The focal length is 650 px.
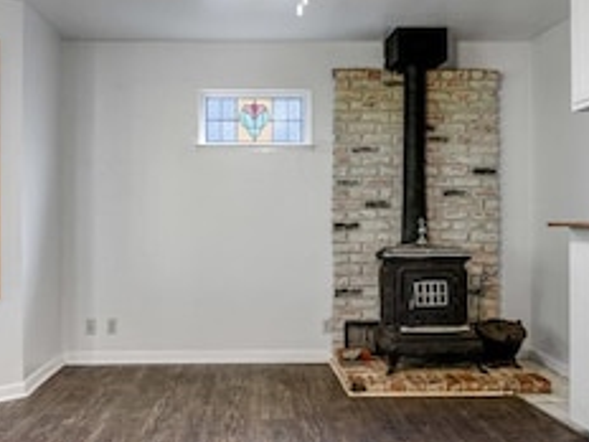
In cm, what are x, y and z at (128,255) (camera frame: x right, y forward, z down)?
(-132, 502, 26)

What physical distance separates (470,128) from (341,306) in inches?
67.9

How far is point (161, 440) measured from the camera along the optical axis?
10.8ft

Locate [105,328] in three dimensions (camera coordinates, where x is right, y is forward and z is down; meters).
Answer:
(-1.49, 5.01, 0.84)

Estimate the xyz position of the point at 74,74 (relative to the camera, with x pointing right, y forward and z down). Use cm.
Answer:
(-173, 498, -114)

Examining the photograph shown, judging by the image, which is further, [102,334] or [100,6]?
[102,334]

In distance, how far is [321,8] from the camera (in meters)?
4.27

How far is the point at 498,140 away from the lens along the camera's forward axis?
5229mm

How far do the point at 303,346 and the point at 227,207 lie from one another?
4.08 ft

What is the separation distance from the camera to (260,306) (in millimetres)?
5107

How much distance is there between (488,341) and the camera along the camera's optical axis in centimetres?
469

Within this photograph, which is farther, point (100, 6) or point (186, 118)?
point (186, 118)

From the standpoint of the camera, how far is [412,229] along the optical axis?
4951 millimetres

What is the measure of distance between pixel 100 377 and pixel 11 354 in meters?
0.74

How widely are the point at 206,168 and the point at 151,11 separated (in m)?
1.29

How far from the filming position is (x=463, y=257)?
466 cm

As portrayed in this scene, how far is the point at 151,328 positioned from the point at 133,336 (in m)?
0.15

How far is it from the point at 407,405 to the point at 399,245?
1.37 m

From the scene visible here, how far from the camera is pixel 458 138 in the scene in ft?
16.9

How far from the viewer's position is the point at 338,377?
14.9ft
